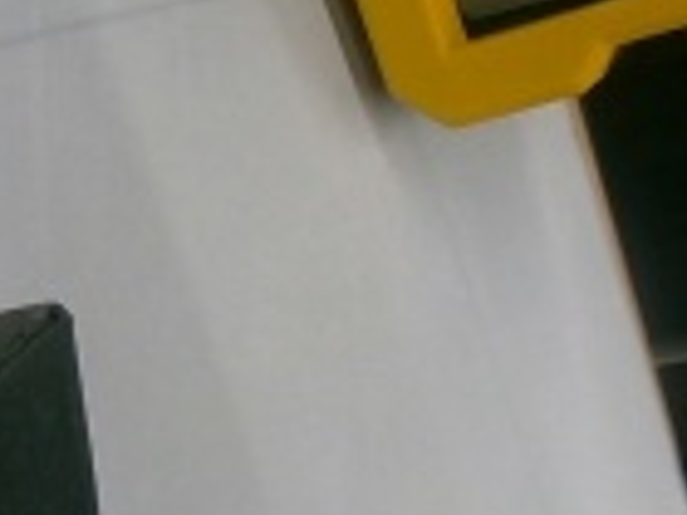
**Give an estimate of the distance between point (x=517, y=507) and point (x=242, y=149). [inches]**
5.2 in

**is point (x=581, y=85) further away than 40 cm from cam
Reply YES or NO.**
NO

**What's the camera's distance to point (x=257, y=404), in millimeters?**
189 mm

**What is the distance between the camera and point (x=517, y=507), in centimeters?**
27.7 cm

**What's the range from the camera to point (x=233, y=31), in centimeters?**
20.8 cm

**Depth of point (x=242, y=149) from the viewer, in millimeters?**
202 mm

